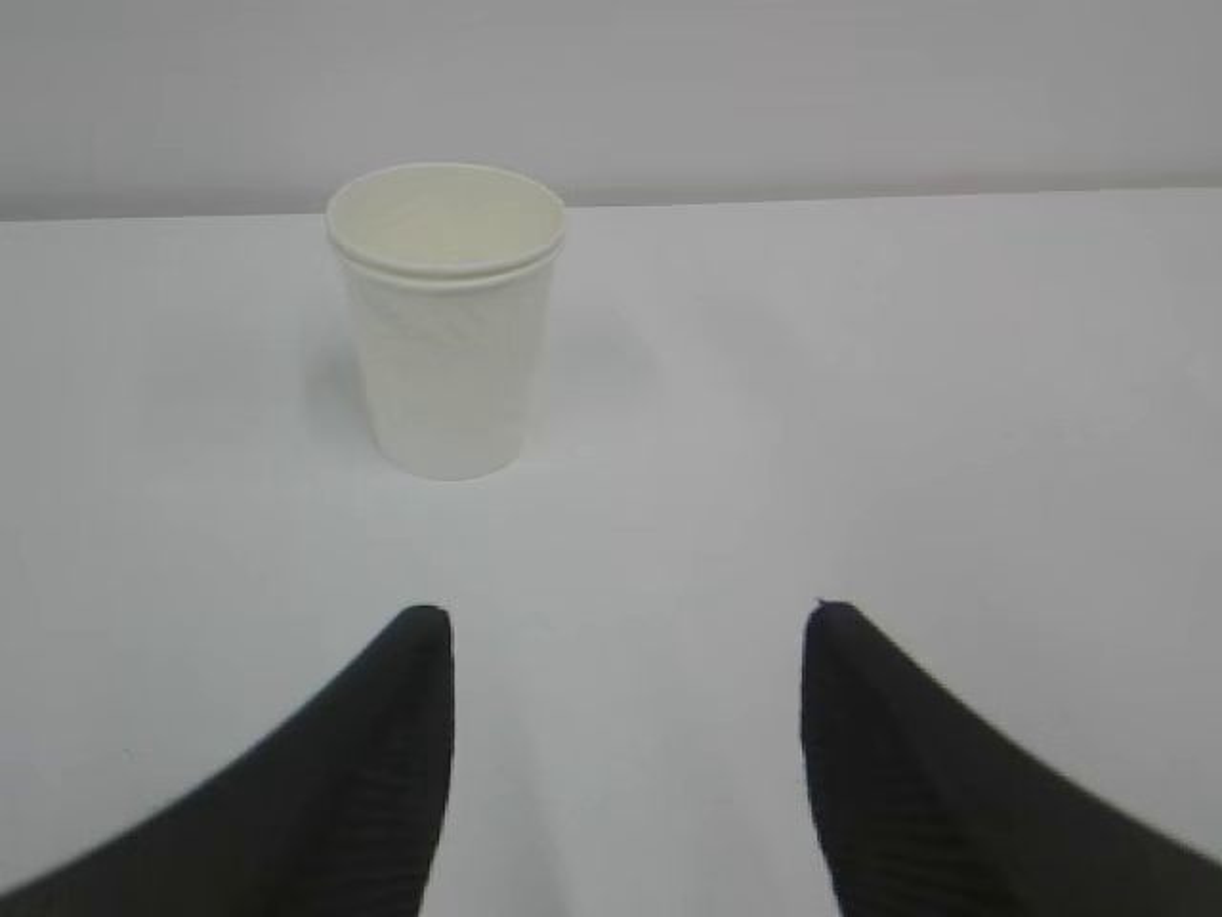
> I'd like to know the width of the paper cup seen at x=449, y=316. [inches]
Approx. 2.3 in.
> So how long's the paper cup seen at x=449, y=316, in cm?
Approx. 10.0 cm.
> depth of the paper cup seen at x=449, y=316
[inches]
Approx. 10.5 in.
